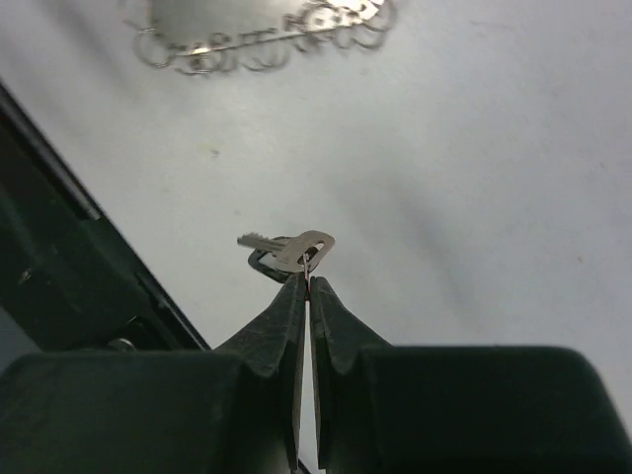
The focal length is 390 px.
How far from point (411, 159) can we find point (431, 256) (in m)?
0.07

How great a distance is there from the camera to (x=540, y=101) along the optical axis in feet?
0.77

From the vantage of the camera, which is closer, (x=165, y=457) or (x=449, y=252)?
(x=165, y=457)

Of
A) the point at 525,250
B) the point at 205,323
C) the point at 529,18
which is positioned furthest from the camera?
the point at 205,323

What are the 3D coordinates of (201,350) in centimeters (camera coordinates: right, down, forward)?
(-9.7, 9.9, 33.4)

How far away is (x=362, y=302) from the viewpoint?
0.969 ft

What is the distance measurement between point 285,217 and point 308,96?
85 mm

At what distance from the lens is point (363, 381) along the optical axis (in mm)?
39

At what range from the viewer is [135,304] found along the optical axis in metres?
0.33

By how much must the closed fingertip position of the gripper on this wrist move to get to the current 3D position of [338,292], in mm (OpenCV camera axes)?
(21, 25, 146)

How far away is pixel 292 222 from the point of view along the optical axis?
0.930ft

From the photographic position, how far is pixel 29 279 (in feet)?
1.11

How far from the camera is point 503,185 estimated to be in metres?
0.25

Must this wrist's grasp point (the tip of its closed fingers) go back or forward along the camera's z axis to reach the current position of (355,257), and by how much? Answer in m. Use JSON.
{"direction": "forward", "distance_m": 0.135}

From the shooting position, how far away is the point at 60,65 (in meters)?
0.27

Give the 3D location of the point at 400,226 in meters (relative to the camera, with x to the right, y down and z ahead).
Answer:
(0.060, -0.006, 0.272)

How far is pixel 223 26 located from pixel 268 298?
0.639 feet

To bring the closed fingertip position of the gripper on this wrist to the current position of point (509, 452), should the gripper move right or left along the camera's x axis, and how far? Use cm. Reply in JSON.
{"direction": "right", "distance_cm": 1.7}

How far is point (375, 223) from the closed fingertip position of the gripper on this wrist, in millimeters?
136

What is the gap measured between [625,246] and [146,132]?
0.34m

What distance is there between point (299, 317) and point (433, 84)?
193mm

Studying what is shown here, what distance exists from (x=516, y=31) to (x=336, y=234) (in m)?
0.17

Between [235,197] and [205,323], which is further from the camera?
[205,323]

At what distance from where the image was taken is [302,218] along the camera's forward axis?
0.28 m

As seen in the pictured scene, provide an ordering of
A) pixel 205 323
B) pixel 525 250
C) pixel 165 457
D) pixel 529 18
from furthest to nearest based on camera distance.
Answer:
pixel 205 323 → pixel 525 250 → pixel 529 18 → pixel 165 457

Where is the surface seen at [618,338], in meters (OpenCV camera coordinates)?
(0.217, 0.073, 0.274)

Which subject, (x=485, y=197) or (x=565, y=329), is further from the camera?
(x=565, y=329)
